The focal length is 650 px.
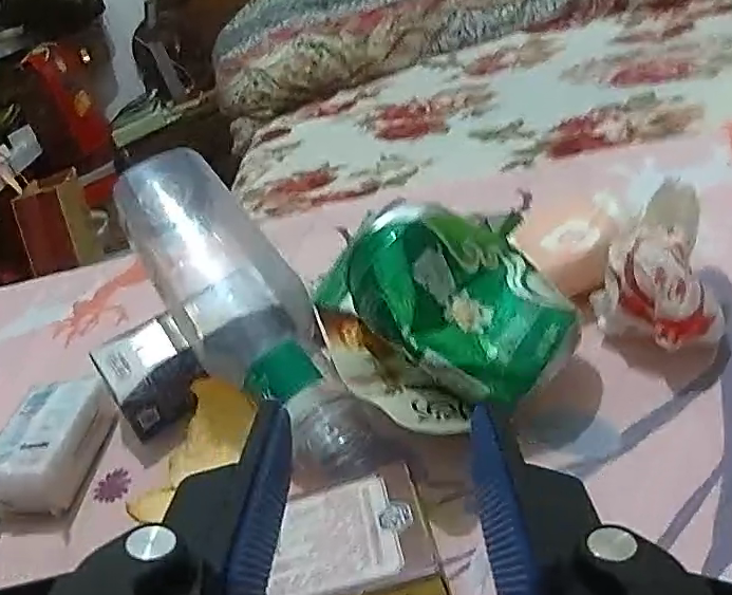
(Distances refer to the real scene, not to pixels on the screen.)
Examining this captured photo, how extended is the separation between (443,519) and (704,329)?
145 millimetres

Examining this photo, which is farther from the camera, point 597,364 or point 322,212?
point 322,212

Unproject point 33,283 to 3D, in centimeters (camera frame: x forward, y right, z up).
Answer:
(74.9, -42.0, 1.4)

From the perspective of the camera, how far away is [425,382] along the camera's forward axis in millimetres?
282

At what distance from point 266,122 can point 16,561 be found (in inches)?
50.70

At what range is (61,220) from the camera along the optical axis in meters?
1.658

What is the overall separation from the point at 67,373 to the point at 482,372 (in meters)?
0.363

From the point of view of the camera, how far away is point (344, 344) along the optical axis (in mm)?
308

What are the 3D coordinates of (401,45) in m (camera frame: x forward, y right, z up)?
(1.454, 0.083, 0.590)

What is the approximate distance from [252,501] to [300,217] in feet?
1.851

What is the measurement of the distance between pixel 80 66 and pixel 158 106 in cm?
38.2

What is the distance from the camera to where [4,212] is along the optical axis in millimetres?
1646

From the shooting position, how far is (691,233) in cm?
29.2

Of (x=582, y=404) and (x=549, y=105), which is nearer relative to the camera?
(x=582, y=404)

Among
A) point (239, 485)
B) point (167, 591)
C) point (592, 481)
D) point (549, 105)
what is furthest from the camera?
point (549, 105)

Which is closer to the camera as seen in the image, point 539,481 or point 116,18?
point 539,481

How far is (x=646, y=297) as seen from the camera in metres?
0.282

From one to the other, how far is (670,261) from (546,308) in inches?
2.45

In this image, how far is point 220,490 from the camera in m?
0.097

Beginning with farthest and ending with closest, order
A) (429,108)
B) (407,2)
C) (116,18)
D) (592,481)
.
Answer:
1. (116,18)
2. (407,2)
3. (429,108)
4. (592,481)

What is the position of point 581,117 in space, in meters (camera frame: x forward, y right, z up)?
(0.850, 0.300, 0.248)

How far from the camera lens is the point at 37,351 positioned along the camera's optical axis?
0.542 metres

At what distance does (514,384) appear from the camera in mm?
270
